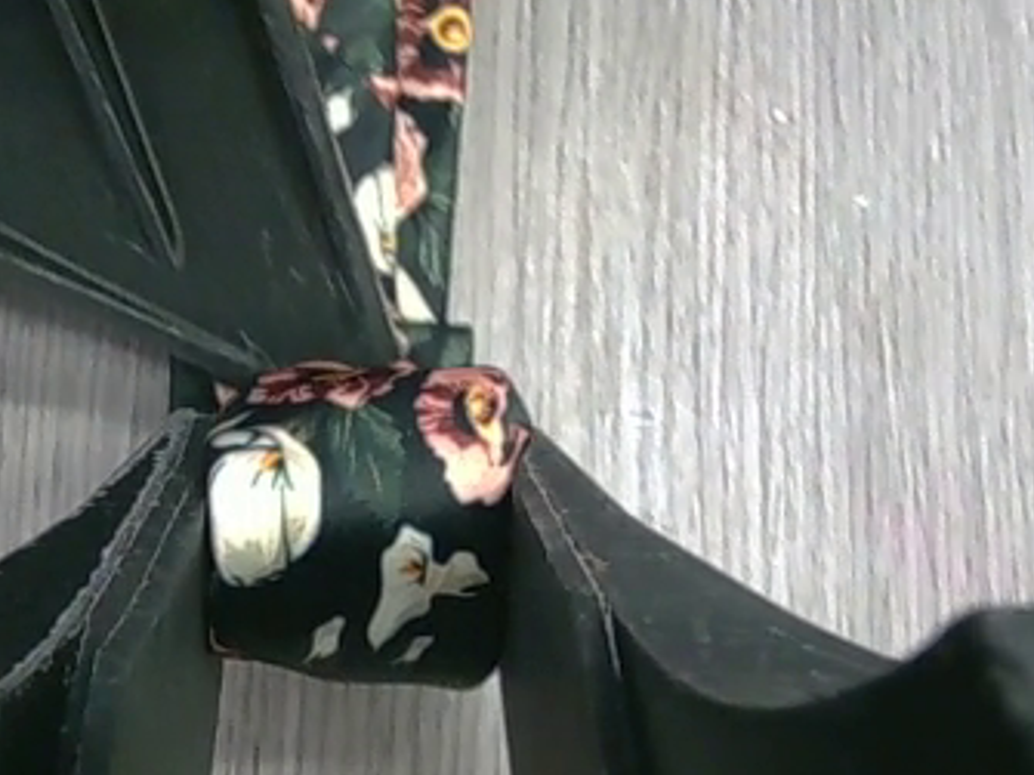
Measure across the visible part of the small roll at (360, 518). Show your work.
Physical span ≈ 3.5 cm
Opposite edges: (342, 681), (377, 368)
Span in the image = √((377 - 342)² + (681 - 368)²) = 315 px
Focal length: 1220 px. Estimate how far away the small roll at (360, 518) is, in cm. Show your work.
Distance from the camera = focal length · physical span / span in the image = 1220 · 3.5 / 315 = 13.6 cm
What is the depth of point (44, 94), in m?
0.141
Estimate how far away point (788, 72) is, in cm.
19.2
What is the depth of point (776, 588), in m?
0.176
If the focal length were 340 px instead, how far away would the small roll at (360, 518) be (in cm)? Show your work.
Distance from the camera = focal length · physical span / span in the image = 340 · 3.5 / 315 = 3.8 cm
